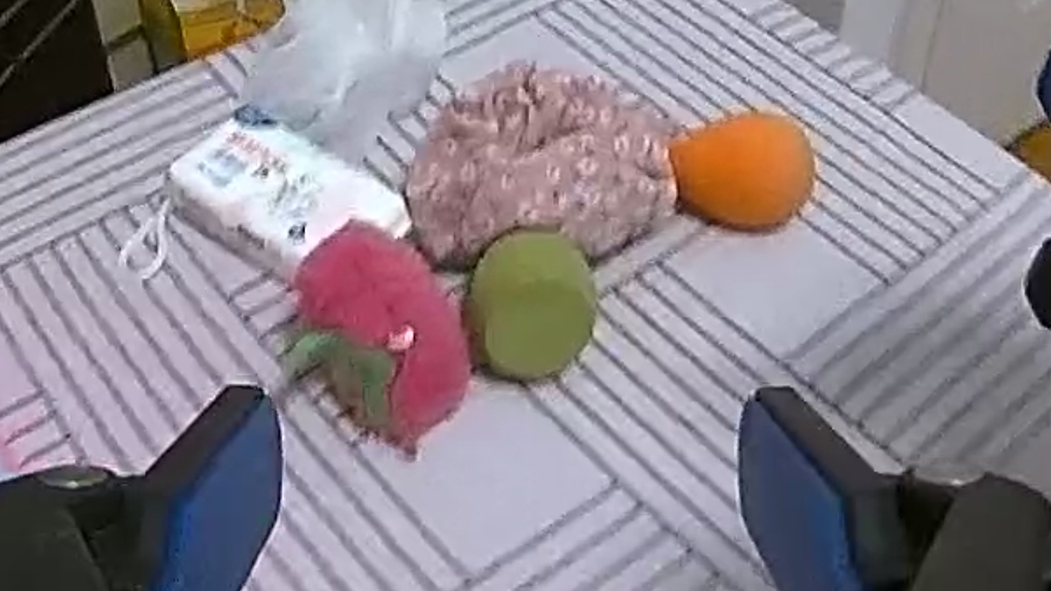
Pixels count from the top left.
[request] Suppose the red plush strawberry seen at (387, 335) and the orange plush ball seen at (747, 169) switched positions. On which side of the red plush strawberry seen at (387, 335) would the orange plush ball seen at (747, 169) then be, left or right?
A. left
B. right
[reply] A. left
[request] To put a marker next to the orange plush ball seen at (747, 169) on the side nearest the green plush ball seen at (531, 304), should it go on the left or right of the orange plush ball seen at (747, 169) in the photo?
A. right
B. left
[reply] B. left
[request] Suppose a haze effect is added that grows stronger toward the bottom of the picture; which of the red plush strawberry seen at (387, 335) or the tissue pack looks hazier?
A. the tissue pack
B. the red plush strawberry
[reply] B. the red plush strawberry
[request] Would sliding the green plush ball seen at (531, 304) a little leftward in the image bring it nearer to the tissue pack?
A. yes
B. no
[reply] A. yes
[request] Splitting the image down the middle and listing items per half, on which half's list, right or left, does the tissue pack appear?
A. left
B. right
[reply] A. left
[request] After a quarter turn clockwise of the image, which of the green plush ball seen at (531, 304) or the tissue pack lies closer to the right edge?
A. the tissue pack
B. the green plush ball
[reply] A. the tissue pack
